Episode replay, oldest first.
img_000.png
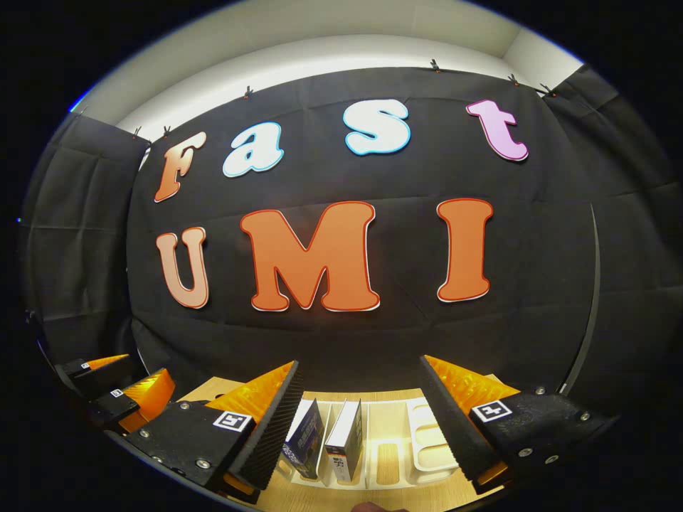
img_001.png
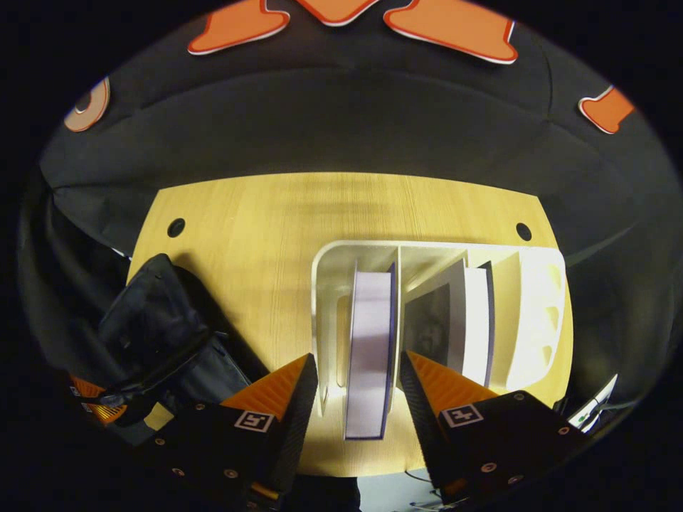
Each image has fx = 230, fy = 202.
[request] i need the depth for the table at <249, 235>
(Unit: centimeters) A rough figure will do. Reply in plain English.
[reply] Its depth is about 42 cm.
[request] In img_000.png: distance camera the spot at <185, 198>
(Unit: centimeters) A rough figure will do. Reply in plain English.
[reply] 59 cm from the camera.
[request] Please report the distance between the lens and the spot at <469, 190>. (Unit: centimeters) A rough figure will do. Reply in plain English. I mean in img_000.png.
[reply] 48 cm, roughly.
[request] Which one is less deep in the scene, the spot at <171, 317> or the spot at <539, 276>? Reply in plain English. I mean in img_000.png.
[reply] The spot at <539, 276> is closer.
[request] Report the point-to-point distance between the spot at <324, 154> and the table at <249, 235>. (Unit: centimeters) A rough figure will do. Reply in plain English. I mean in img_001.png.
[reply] Roughly 23 cm in a straight line.
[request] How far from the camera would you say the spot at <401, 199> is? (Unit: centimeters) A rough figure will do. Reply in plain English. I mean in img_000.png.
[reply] The camera is 50 cm from the spot at <401, 199>.
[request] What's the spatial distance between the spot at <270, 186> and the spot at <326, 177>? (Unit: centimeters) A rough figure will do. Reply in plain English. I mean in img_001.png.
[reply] Just about 12 cm.
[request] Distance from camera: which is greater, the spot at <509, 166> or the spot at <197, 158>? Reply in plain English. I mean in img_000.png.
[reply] The spot at <197, 158> is more distant.
